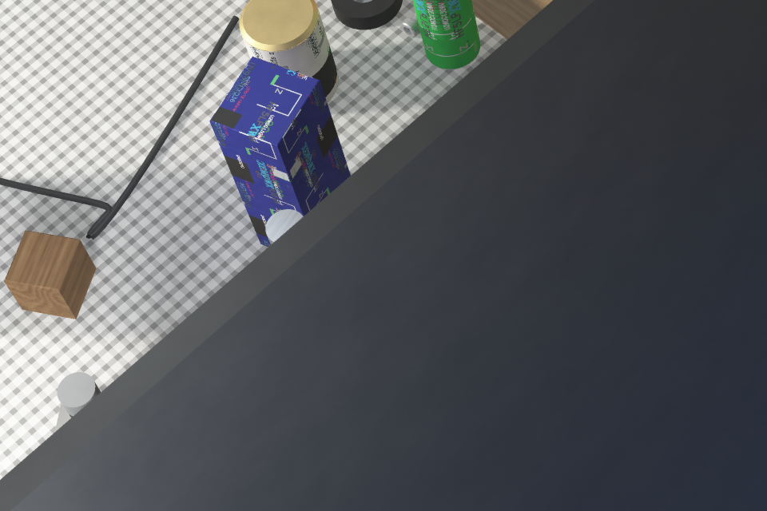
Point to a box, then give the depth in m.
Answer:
(279, 142), 1.630 m

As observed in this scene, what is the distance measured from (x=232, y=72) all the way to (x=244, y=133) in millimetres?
301

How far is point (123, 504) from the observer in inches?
47.37

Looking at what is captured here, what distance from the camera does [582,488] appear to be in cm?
173.6

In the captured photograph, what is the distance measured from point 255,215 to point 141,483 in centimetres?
59.6

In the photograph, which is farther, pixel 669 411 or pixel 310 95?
pixel 669 411

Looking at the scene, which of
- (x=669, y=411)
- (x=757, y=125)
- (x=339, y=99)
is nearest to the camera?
(x=757, y=125)

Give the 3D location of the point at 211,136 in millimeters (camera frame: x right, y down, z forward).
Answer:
(-164, -113, 1894)

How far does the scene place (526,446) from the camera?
1.59 m

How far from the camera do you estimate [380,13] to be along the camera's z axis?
1.91 m

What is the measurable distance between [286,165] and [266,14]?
0.22 meters

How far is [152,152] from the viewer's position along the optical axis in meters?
1.89

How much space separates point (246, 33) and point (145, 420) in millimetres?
713

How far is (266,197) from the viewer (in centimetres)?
172.7

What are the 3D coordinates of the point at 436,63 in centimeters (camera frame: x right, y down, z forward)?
(5.0, -18.2, 188.3)

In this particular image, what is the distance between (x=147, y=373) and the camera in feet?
3.78

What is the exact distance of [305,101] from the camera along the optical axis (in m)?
1.65

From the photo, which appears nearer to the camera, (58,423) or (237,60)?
(58,423)
